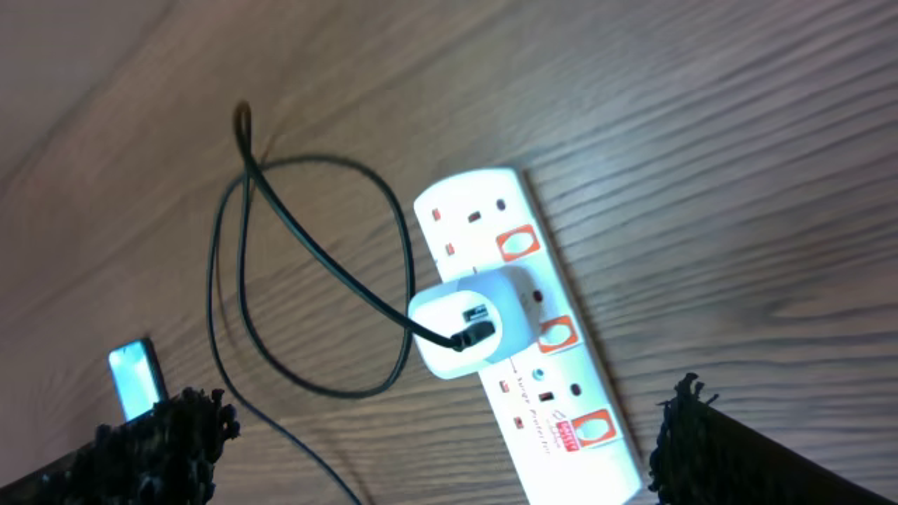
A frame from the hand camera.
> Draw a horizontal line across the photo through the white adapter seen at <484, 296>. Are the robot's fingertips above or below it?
below
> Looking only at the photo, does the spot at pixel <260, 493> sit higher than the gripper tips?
no
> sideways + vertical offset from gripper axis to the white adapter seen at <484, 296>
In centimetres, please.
1.9 centimetres to the right; 4.4 centimetres down
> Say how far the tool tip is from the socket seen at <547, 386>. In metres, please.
0.173 metres
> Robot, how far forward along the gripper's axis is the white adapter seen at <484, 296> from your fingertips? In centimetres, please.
12.6 centimetres
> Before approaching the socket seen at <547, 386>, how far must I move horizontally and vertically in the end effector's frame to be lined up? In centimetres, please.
5.7 centimetres to the right; 10.3 centimetres down
